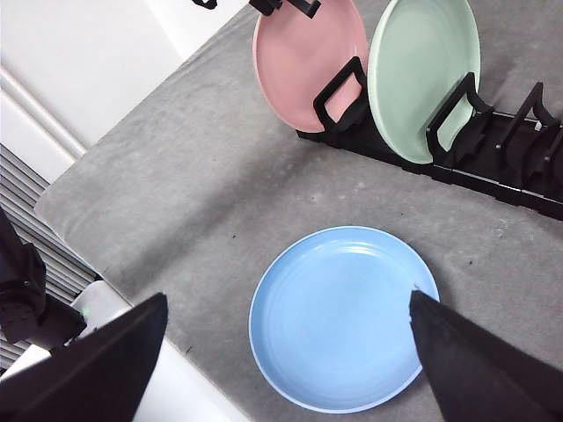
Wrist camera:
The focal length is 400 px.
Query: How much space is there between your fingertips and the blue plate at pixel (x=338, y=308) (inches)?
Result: 12.6 in
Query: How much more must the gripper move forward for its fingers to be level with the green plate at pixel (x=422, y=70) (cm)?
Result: 38.9 cm
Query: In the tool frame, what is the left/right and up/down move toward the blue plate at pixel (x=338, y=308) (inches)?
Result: right: 2.1 in; down: 7.2 in
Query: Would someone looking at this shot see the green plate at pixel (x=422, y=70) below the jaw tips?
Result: no
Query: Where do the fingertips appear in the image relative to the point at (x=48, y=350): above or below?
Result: above
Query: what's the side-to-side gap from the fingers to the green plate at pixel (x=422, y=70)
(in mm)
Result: right: 157 mm
